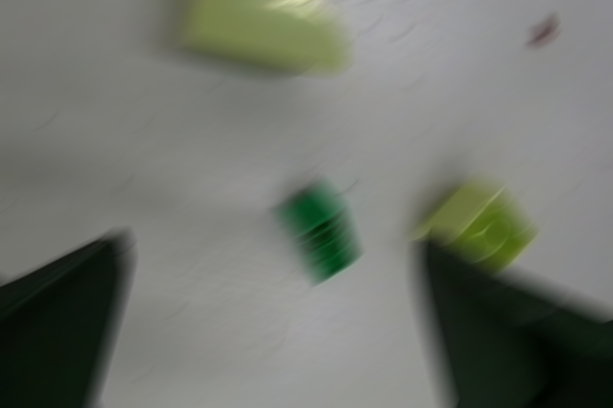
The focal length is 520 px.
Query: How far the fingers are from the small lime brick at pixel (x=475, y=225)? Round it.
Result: 10 centimetres
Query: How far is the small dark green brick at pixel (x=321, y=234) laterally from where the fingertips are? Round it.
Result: 2 centimetres right
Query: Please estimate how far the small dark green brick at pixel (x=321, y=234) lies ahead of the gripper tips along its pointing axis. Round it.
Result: 3 centimetres
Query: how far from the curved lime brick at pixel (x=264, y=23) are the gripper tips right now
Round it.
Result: 6 centimetres
